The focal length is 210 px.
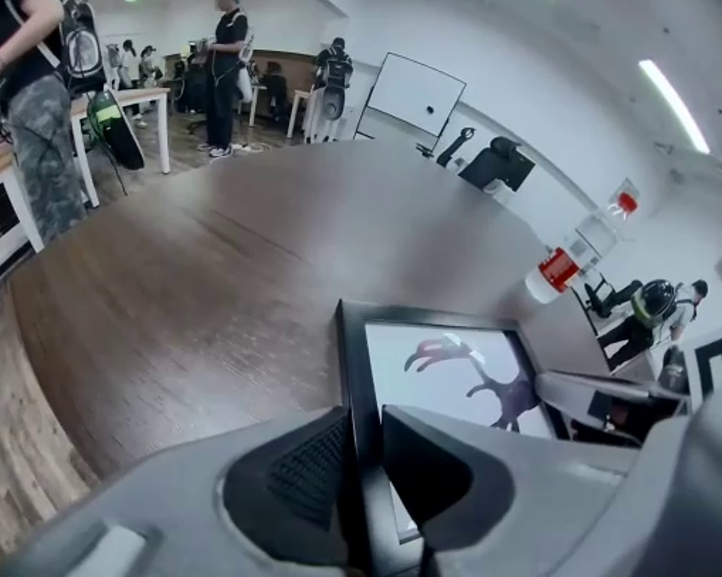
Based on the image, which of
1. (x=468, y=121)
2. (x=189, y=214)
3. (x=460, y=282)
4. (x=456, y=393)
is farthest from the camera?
(x=468, y=121)

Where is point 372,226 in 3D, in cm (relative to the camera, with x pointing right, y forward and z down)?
(1.3, 25.2, -7.5)

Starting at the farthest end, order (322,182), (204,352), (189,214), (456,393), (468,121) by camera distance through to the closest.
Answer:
(468,121)
(322,182)
(189,214)
(456,393)
(204,352)

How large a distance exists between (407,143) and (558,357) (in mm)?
3667

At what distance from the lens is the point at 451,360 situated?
0.142 meters

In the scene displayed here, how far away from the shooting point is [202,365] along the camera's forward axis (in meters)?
0.096

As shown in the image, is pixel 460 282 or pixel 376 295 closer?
pixel 376 295

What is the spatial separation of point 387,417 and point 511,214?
1.032 m

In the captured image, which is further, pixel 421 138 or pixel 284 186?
pixel 421 138

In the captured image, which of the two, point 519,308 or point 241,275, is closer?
point 241,275

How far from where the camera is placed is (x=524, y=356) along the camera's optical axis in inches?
6.90

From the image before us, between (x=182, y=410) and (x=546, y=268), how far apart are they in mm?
456

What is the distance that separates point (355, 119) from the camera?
299.2 centimetres

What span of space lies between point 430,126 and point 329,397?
3.727 m

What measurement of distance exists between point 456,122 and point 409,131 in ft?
2.346

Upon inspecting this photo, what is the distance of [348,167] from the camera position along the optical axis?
1.236 feet

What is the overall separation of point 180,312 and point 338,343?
10.1 centimetres

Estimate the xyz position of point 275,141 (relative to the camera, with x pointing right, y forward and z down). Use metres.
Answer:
(-1.266, 2.759, -2.209)

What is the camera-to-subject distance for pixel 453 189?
60.6 cm

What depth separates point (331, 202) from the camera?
10.18 inches

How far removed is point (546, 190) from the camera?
2606mm

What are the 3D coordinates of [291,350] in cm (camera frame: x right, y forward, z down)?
(-4.1, 12.0, 3.7)

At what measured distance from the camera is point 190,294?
11.9 cm
